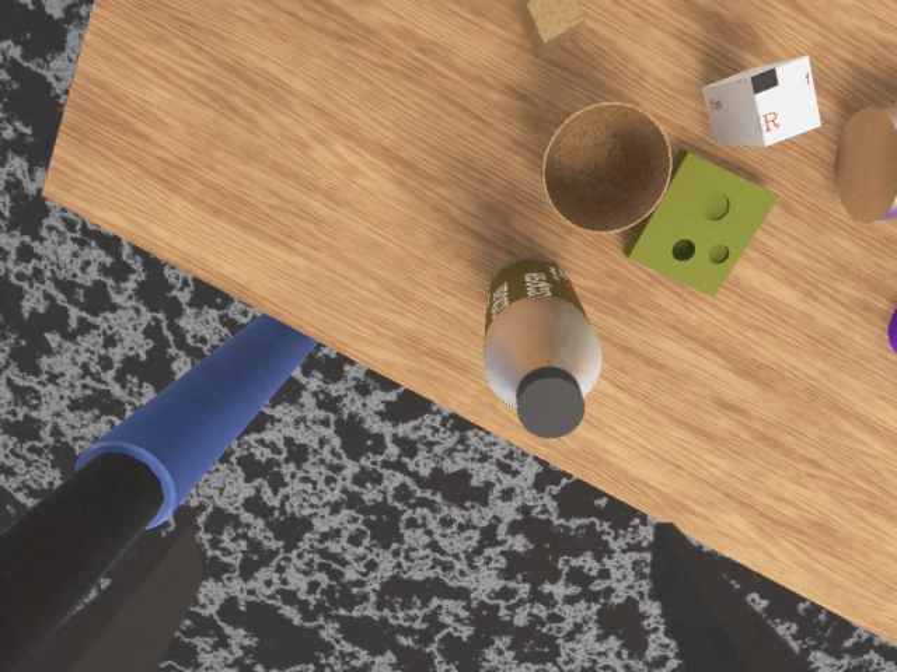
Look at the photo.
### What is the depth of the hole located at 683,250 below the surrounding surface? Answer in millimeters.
14

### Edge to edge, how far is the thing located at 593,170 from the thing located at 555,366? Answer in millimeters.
34

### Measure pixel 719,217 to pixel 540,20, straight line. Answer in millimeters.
176

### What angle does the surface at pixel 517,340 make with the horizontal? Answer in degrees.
63

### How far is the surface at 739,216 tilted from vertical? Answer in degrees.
90

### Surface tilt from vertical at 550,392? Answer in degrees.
90

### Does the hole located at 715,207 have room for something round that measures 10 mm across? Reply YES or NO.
YES

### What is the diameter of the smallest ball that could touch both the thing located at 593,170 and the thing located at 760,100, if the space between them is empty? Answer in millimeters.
45

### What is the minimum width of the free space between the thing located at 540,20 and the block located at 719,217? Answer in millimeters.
103

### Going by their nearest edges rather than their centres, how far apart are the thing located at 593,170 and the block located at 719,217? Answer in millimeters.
20

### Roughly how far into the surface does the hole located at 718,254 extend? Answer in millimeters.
5

